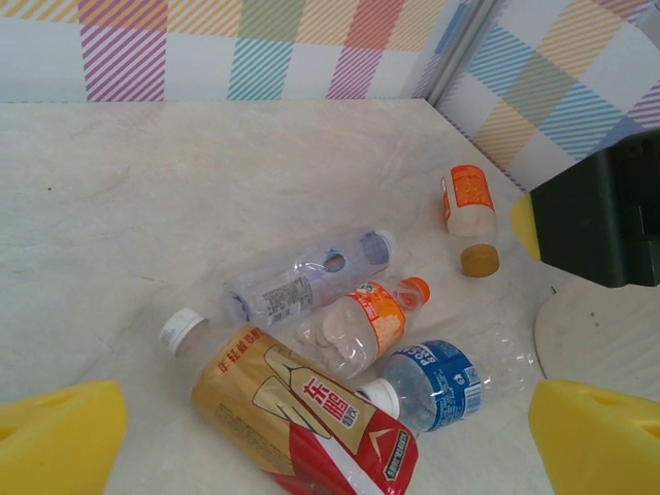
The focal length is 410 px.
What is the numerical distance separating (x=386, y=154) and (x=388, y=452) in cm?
44.5

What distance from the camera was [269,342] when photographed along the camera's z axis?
26.8 centimetres

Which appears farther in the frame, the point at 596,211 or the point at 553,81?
the point at 553,81

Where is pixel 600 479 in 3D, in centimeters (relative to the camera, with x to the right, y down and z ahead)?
(5.0, 4.1, 7.2)

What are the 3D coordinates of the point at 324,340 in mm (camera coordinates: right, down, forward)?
(0, 67, 295)

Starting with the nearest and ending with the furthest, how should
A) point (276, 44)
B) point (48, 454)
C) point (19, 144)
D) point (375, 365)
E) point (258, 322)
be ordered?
1. point (48, 454)
2. point (258, 322)
3. point (375, 365)
4. point (19, 144)
5. point (276, 44)

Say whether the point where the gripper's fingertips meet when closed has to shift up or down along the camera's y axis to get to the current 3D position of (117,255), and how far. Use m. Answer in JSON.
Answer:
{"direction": "up", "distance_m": 0.030}

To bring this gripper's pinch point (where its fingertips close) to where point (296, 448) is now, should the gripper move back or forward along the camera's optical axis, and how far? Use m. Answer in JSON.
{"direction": "forward", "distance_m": 0.137}

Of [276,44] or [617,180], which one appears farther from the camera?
[276,44]

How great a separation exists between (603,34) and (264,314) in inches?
24.74

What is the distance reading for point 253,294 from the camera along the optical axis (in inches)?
11.77

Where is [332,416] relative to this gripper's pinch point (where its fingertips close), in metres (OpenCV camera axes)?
(0.004, 0.066, 0.152)

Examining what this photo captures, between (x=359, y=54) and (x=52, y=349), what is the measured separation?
57.3 centimetres

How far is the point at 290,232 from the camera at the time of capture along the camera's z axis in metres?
0.426

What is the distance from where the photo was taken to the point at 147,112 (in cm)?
47.5

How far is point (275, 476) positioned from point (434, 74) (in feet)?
2.426

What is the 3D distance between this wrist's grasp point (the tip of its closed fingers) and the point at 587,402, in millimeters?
52

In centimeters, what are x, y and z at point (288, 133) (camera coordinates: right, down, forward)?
(-4.9, -15.6, 54.7)

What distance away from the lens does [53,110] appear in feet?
1.398

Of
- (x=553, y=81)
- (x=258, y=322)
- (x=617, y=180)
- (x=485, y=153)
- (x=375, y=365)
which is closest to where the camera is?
(x=617, y=180)

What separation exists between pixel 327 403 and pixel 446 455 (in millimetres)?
137

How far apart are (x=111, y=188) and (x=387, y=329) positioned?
11.34 inches

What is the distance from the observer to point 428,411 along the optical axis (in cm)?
28.5

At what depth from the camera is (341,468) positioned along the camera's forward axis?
225 millimetres

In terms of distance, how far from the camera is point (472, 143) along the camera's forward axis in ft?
2.529

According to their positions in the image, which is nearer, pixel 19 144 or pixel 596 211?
pixel 596 211

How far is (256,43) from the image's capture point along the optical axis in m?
0.527
